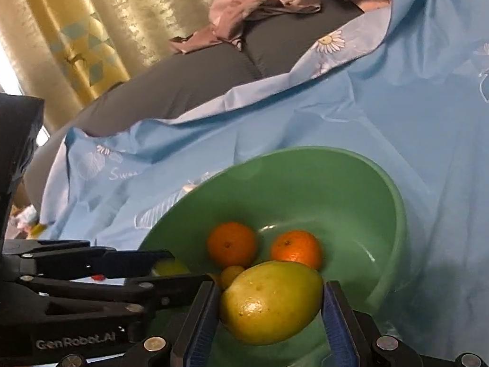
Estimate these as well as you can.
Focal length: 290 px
range to the yellow-green fruit at (x=272, y=301): 104 mm
the yellow-green fruit at (x=272, y=301) width (real): 39 mm
the green bowl at (x=329, y=193) observed depth: 245 mm
